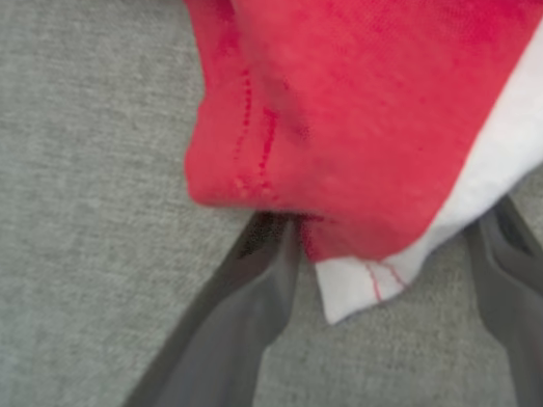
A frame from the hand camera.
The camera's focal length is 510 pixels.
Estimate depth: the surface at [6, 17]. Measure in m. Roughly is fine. It's 0.13 metres away.
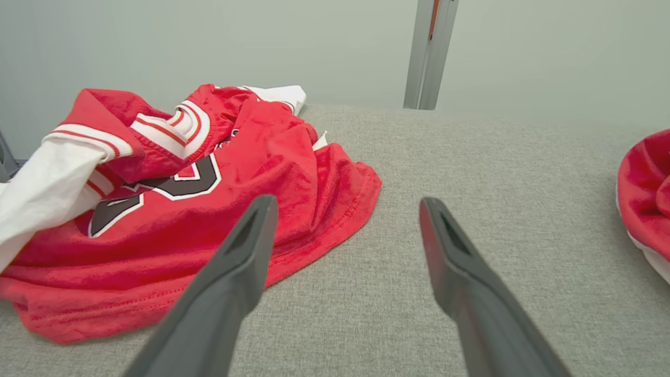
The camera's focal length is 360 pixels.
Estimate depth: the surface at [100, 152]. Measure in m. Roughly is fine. It's 0.21 metres away.
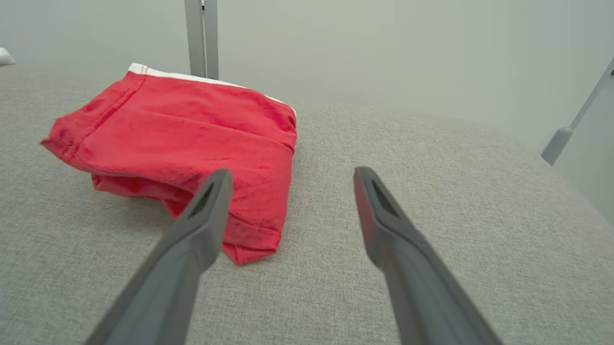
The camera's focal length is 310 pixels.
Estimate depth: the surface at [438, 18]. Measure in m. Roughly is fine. It's 0.69 metres away.
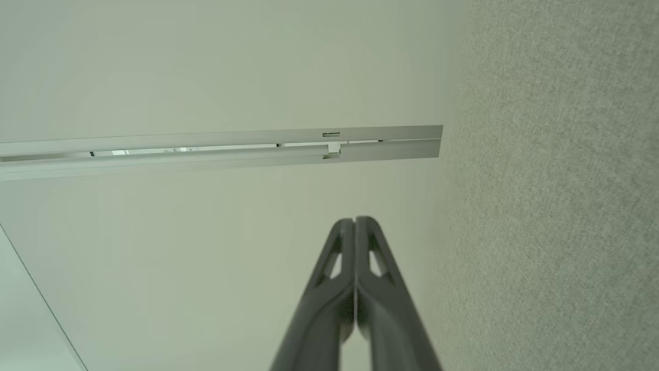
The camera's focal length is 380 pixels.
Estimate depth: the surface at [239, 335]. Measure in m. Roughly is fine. It's 0.82 metres away.
